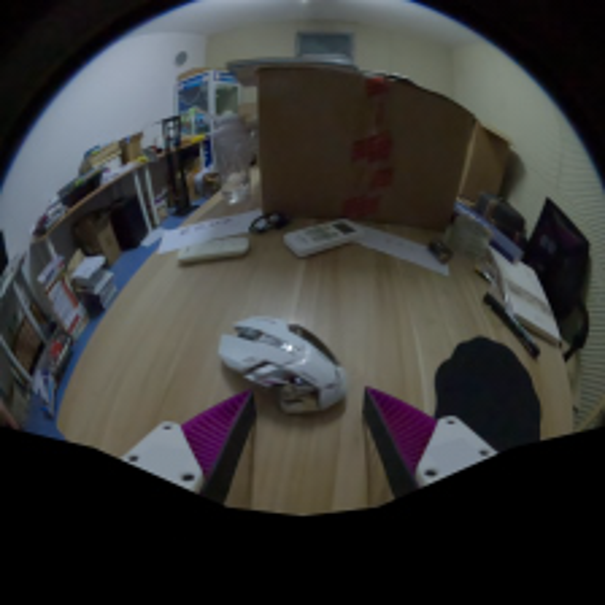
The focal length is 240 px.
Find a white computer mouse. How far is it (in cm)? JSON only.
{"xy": [268, 352], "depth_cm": 18.9}
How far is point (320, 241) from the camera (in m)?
0.357
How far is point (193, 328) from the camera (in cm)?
25.2
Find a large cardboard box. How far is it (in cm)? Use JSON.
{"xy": [333, 144], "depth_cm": 33.9}
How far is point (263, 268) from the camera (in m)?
0.332
